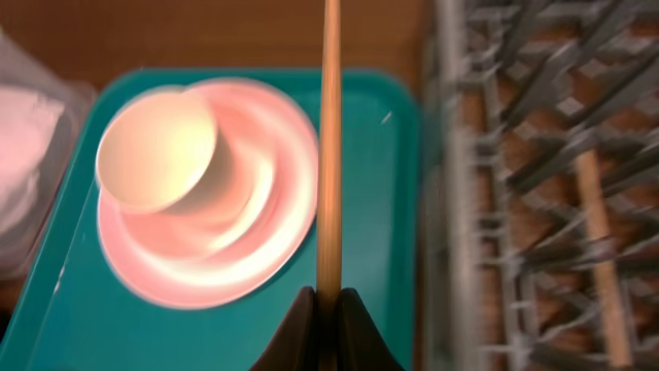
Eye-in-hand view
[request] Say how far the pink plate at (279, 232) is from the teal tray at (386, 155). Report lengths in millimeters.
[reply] Around 105 millimeters
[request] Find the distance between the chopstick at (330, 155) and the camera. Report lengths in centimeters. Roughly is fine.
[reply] Around 10 centimeters
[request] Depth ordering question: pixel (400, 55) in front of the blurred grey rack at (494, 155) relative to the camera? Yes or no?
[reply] No
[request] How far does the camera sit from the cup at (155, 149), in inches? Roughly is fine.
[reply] Around 8 inches
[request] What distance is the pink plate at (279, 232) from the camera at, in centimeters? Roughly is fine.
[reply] Around 25 centimeters
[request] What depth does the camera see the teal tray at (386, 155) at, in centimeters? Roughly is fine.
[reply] Around 27 centimeters
